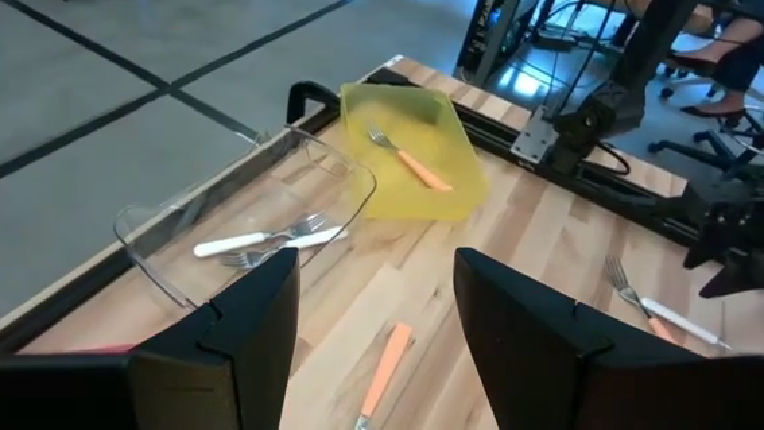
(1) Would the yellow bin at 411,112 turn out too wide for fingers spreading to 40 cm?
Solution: no
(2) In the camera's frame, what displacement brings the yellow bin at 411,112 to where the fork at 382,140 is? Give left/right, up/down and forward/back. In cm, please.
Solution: left: 6.0 cm; down: 5.8 cm; back: 5.8 cm
